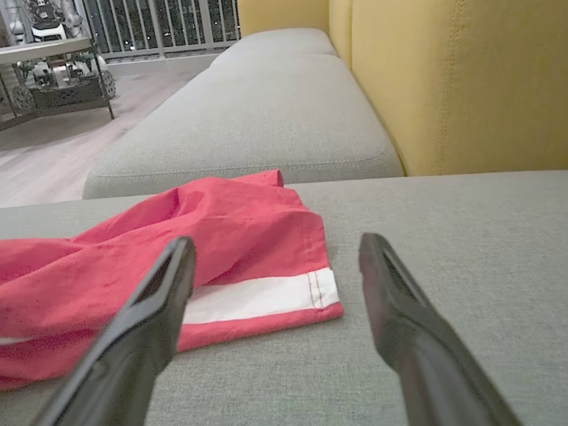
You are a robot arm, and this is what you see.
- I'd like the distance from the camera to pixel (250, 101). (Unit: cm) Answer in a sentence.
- Pixel (250, 101) is at a depth of 86.8 centimeters.
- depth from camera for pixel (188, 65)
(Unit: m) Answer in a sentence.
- The estimated depth of pixel (188, 65) from the camera is 3.288 meters.
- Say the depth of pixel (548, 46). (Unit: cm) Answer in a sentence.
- From the viewpoint of this photo, pixel (548, 46) is 46.6 centimeters away.
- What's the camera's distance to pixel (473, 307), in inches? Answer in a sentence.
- Pixel (473, 307) is at a depth of 10.8 inches.
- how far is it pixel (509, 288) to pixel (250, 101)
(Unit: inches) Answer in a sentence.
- In the real scene, pixel (509, 288) and pixel (250, 101) are separated by 27.0 inches, point to point.
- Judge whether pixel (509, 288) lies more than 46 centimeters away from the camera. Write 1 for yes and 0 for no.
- 0
